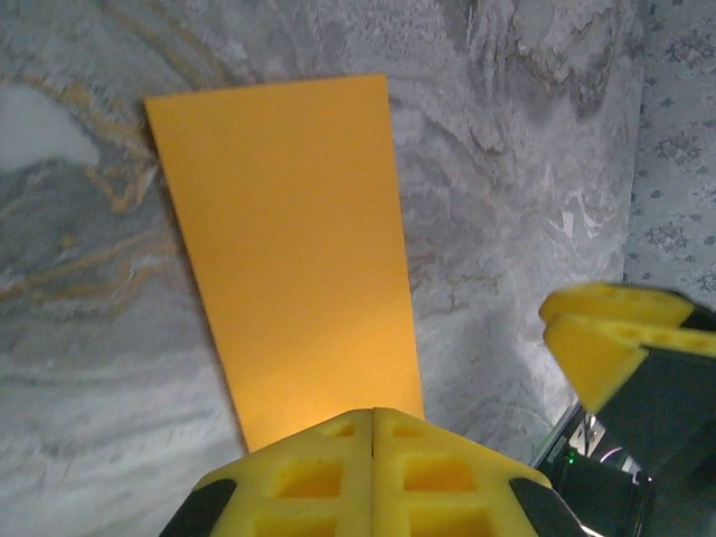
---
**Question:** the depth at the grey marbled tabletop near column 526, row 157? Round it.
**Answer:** about 28 cm

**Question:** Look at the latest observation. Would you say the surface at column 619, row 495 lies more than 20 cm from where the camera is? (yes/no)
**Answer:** yes

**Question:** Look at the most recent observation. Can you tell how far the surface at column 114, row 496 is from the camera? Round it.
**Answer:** about 12 cm

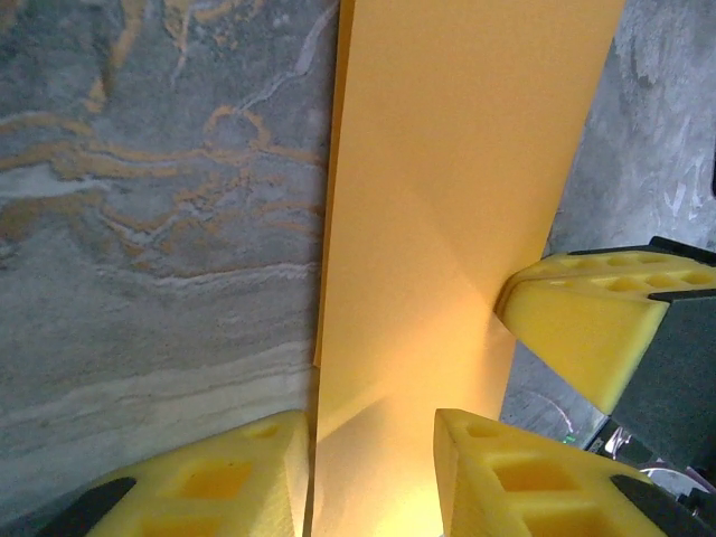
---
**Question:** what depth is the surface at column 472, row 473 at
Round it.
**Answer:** about 6 cm

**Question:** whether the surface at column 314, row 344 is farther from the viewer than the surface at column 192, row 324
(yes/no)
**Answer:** yes

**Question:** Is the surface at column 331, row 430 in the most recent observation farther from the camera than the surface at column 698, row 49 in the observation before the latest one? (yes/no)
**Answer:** no

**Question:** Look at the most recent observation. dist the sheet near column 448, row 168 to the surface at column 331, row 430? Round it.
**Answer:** about 6 cm

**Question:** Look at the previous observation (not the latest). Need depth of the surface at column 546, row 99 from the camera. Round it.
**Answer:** about 29 cm

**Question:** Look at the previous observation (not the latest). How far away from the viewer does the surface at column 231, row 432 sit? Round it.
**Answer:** about 14 cm

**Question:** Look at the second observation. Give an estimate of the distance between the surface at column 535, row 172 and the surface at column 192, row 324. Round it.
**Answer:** about 10 cm

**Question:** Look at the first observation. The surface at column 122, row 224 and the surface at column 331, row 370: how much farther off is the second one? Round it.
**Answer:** about 6 cm

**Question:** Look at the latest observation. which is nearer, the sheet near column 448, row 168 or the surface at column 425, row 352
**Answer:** the sheet near column 448, row 168

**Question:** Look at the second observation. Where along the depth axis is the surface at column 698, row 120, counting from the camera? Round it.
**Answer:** about 25 cm

